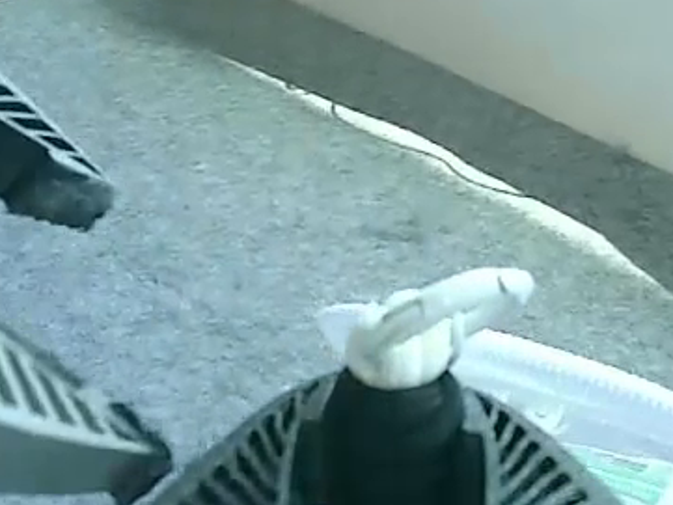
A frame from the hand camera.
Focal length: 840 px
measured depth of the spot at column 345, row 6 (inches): 26
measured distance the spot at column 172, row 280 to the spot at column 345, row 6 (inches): 13
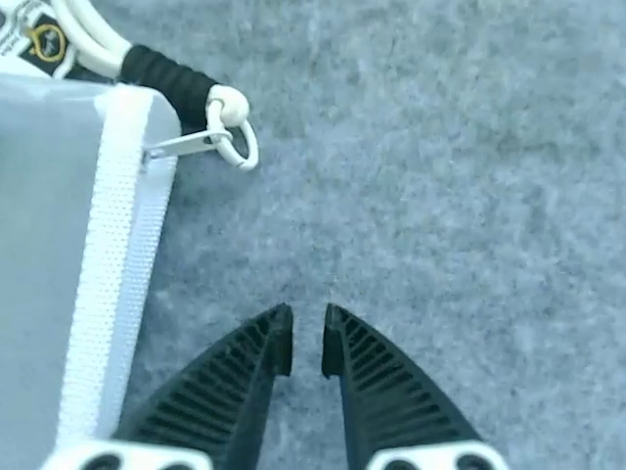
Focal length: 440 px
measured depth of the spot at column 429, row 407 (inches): 3
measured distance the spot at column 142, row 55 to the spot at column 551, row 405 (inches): 6
